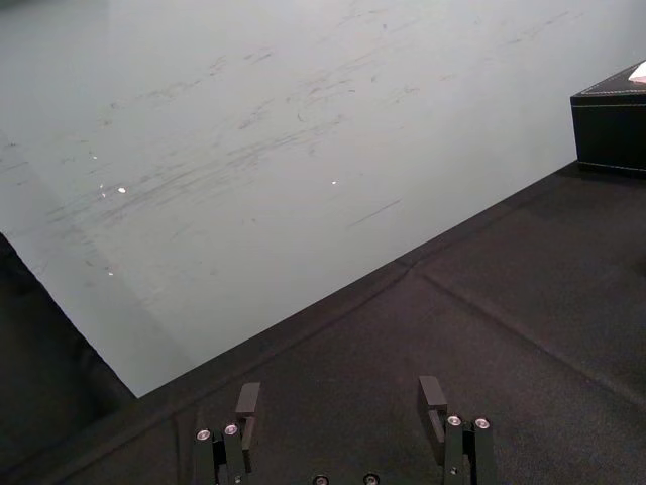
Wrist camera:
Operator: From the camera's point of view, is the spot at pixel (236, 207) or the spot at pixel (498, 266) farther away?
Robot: the spot at pixel (236, 207)
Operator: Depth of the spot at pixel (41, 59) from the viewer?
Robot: 54.2 centimetres
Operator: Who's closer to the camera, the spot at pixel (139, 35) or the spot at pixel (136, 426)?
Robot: the spot at pixel (136, 426)
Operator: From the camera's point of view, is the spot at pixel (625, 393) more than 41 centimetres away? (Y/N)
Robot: N
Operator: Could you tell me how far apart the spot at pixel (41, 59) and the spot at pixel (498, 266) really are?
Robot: 65.0 centimetres
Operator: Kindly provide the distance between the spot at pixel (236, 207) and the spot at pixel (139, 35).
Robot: 28.0 centimetres
